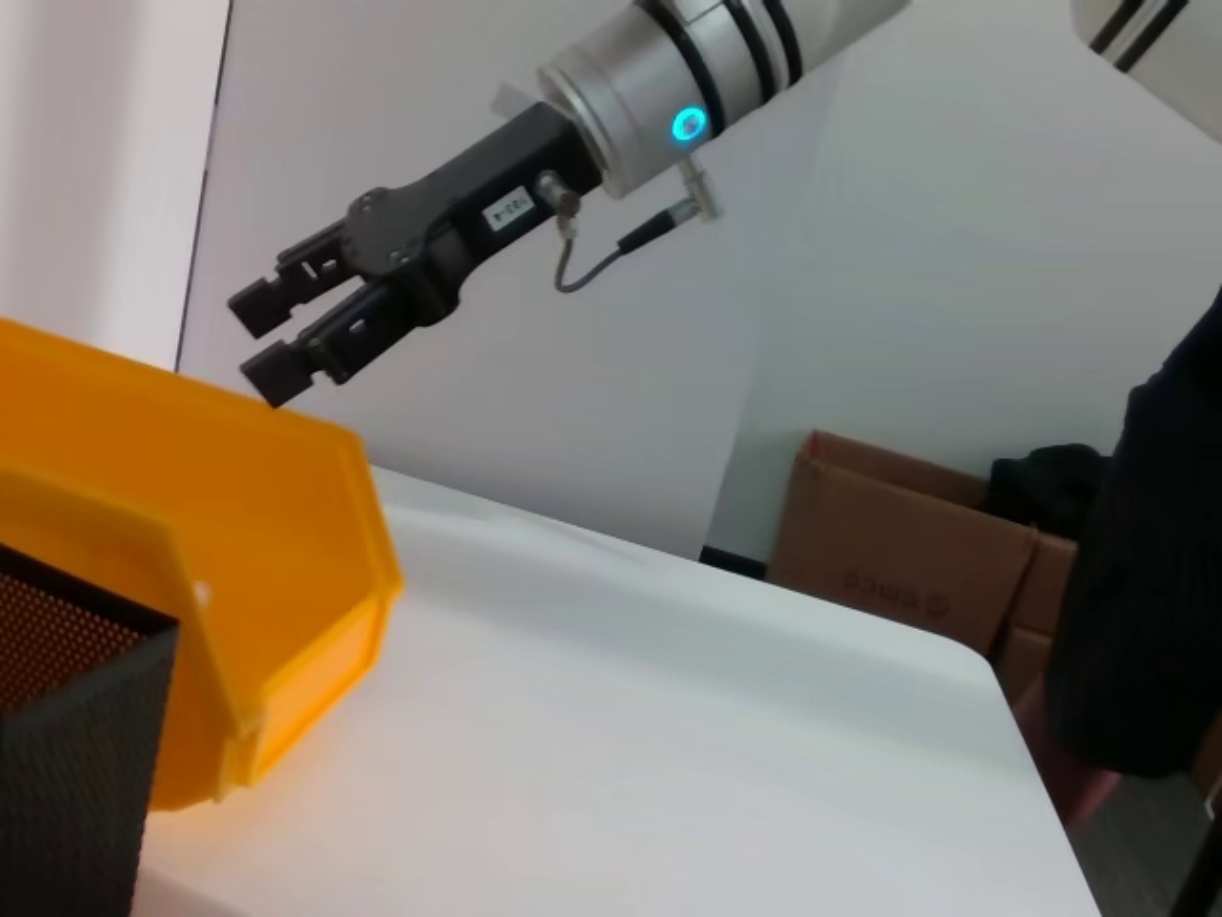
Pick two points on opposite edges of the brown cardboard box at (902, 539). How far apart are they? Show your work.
Actual span ≈ 56.2 cm
Endpoints: (788, 501), (1021, 580)
Span in pixels = √((1021 − 788)² + (580 − 501)²) = 246 px
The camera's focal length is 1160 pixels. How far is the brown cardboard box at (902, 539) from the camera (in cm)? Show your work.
Depth = focal length × actual span / span in pixels = 1160 × 56.2 / 246 = 265.0 cm
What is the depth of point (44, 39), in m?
0.57
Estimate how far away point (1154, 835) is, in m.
2.39
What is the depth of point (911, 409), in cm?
306.8
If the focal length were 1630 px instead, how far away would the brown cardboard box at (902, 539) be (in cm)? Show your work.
Depth = focal length × actual span / span in pixels = 1630 × 56.2 / 246 = 372.4 cm
